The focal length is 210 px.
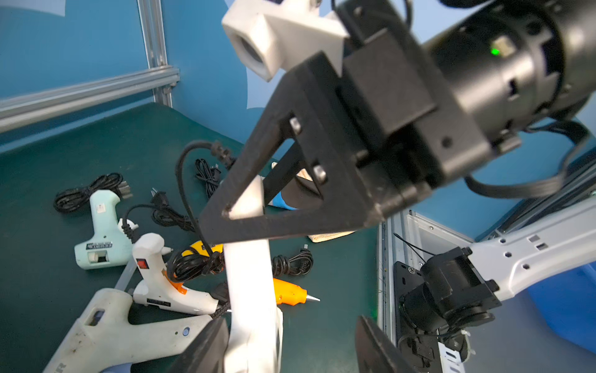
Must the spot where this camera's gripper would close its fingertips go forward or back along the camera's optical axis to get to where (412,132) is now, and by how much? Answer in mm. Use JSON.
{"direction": "back", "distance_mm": 35}

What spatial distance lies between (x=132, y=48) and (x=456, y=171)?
2.213 feet

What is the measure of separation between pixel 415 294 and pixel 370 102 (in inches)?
14.87

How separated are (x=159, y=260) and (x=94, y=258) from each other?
11.8 cm

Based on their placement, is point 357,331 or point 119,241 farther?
point 119,241

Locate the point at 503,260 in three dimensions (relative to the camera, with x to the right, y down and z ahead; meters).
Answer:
(0.268, 0.070, 0.267)

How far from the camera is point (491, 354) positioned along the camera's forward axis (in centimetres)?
36.7

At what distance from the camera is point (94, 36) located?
41.1 cm

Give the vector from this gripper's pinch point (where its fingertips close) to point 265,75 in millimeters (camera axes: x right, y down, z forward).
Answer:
(-16, -116, 21)

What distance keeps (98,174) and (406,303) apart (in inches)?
22.92

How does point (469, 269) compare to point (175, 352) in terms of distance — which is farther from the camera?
point (469, 269)

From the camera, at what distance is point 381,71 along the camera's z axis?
0.061 m

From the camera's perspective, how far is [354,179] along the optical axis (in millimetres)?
70

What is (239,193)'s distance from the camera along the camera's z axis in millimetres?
92

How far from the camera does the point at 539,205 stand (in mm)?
457

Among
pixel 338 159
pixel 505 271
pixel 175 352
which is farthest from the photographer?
pixel 505 271

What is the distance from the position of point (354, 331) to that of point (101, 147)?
22.30 inches

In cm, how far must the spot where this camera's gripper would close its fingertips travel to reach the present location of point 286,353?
23.5

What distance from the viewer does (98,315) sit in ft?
0.736

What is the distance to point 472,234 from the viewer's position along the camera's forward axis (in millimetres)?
563

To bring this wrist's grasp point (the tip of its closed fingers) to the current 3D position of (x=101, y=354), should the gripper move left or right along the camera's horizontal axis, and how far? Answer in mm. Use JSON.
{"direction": "left", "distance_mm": 188}

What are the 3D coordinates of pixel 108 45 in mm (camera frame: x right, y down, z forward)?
(-389, -305, 438)

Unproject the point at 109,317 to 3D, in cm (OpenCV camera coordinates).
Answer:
(-19.5, 11.4, 21.9)

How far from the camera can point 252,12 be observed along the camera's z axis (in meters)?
0.098

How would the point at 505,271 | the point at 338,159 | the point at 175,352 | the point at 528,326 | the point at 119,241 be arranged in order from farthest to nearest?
1. the point at 528,326
2. the point at 119,241
3. the point at 505,271
4. the point at 175,352
5. the point at 338,159

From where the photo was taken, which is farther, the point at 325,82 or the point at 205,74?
the point at 205,74

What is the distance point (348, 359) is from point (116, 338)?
28.7 cm
